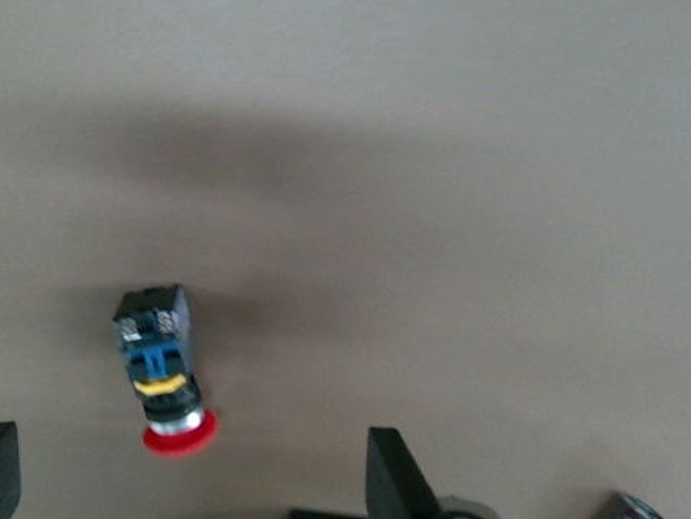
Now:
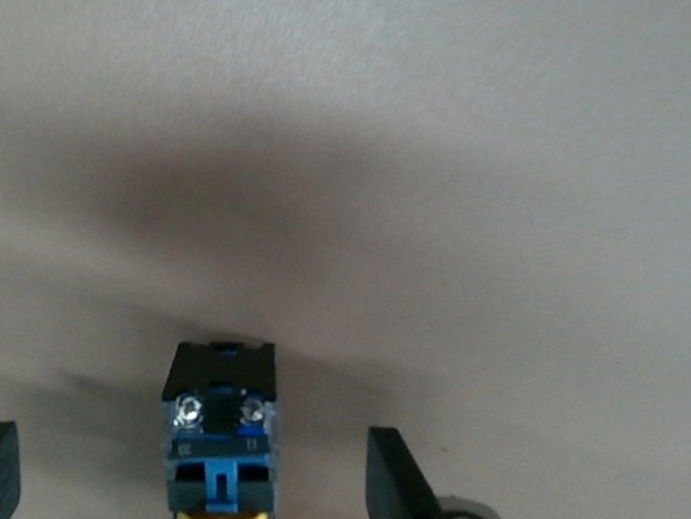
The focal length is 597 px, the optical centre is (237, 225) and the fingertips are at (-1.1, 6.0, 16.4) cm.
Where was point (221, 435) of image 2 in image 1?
[149, 336]
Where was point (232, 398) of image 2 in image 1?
[151, 315]
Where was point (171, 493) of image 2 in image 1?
[128, 372]
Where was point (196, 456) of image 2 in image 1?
[138, 349]
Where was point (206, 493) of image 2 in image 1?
[147, 369]
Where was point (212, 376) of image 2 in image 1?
[141, 306]
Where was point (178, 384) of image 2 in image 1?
[122, 311]
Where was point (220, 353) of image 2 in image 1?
[147, 294]
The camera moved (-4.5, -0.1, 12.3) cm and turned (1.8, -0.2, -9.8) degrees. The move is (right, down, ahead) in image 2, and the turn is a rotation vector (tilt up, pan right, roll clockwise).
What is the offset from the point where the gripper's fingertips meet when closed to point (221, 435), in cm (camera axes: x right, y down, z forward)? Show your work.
Same point in image 1: (149, 336)
Lens distortion: small
Corrected for the turn = (149, 336) rotated by (-1.8, 0.2, 9.8) degrees = (131, 339)
Disparity in y = 339 − 435 = -96 px
Pixels from centre = 339 − 225 = 114 px
Depth = (focal length × move down − pixels from centre × move ahead) ÷ disparity = (597 × (-0.1) − 114 × 12.3) ÷ (-96) = (-59.7 − 1402.2) ÷ (-96) = -1461.9 ÷ (-96) = 15.2 cm
Right of the camera = (x − centre x) × depth ÷ focal length = (221 − 237) × 15.2 ÷ 597 = -0.4 cm
Down from the camera = (y − centre y) × depth ÷ focal length = (435 − 225) × 15.2 ÷ 597 = 5.3 cm
Offset = (right, down, depth) − fingertips = (-0.4, 5.3, 15.2) − (-1.1, 6.0, 16.4) = (0.7, -0.7, -1.2) cm
Between the fingers? yes
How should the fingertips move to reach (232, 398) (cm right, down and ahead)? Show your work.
Same point in image 1: (151, 315)
Lens distortion: small
Corrected for the turn = (151, 315) rotated by (-1.8, 0.2, 9.8) degrees = (137, 318)
Disparity in x = 137 − 232 = -95 px
Pixels from centre = 137 − 237 = -100 px
Depth = (focal length × move right − pixels from centre × move ahead) ÷ disparity = (597 × (-4.5) − (-100) × 12.3) ÷ (-95) = (-2686.5 − (-1230)) ÷ (-95) = -1456.5 ÷ (-95) = 15.3 cm
Right of the camera = (x − centre x) × depth ÷ focal length = (232 − 237) × 15.3 ÷ 597 = -0.1 cm
Down from the camera = (y − centre y) × depth ÷ focal length = (398 − 225) × 15.3 ÷ 597 = 4.4 cm
Offset = (right, down, depth) − fingertips = (-0.1, 4.4, 15.3) − (-1.1, 6.0, 16.4) = (1.0, -1.6, -1.1) cm
Between the fingers? maybe
